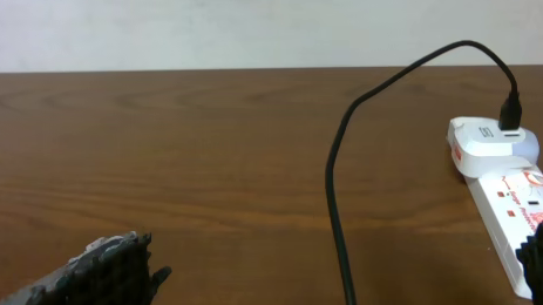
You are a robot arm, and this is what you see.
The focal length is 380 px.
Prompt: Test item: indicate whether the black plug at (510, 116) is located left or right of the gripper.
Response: Right.

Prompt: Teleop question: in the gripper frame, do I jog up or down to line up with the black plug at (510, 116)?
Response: It's down.

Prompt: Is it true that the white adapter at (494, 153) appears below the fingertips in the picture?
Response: No.

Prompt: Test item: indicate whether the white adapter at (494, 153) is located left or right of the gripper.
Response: Right.

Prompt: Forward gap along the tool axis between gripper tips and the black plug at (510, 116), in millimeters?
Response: Approx. 237 millimeters.

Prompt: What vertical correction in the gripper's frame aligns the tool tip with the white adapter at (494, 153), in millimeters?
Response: Move the gripper 86 millimeters down.

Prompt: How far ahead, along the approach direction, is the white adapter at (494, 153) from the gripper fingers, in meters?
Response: I'd say 0.218 meters.

